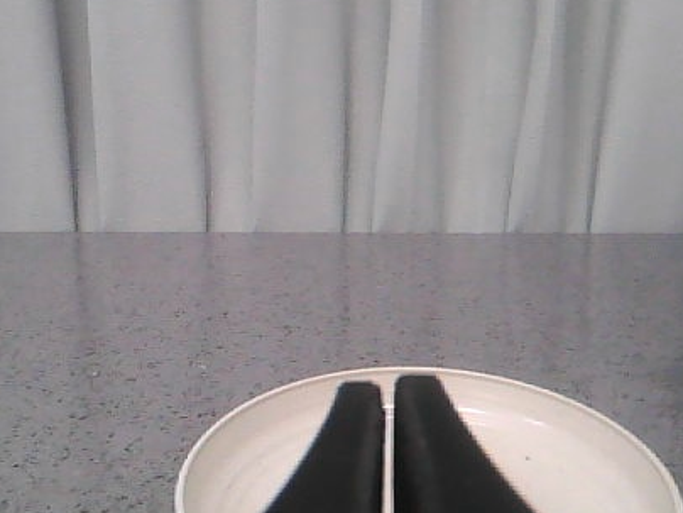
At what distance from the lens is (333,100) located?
2.521 ft

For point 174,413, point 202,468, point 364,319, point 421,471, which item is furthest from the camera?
point 364,319

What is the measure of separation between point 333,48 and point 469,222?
8.35 inches

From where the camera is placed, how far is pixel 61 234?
0.79 m

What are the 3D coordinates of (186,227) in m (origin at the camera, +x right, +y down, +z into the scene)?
(-0.145, -0.027, 0.798)

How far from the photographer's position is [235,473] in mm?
356

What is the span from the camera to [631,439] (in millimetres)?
362

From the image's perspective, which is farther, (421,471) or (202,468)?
(202,468)

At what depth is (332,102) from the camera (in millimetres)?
769

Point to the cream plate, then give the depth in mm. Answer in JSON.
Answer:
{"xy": [573, 481], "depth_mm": 361}

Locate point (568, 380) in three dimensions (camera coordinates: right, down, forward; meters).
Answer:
(0.133, 0.072, 0.485)

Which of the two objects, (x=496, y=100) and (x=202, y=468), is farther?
(x=496, y=100)

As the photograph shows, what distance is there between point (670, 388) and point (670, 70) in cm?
39.4

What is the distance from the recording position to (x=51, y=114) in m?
0.76

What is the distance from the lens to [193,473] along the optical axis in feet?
1.13

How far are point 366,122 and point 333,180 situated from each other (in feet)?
0.20

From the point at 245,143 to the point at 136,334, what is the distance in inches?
10.89

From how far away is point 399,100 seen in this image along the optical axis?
0.76m
